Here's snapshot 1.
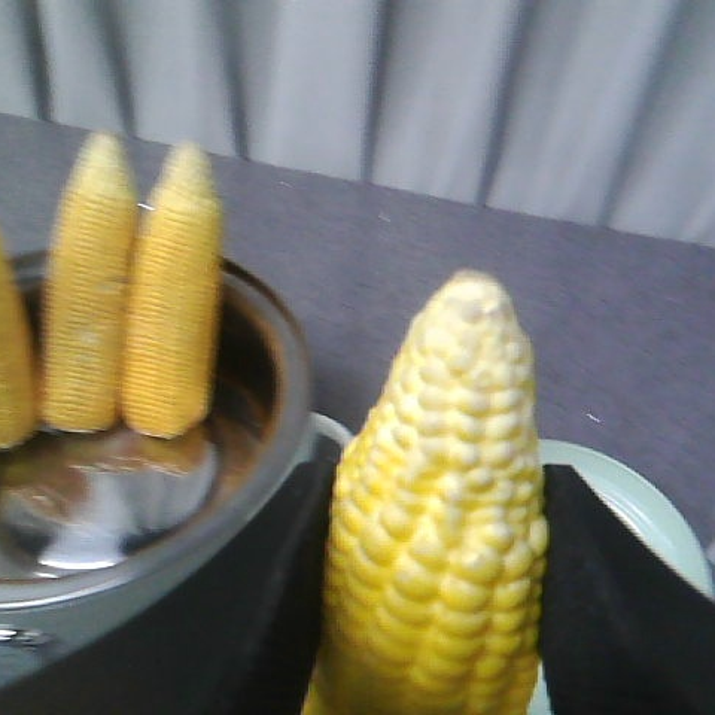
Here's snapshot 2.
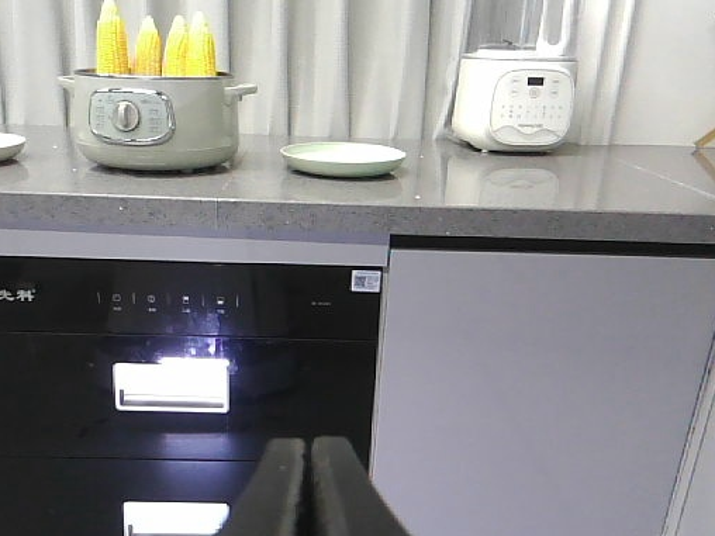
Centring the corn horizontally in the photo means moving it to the right.
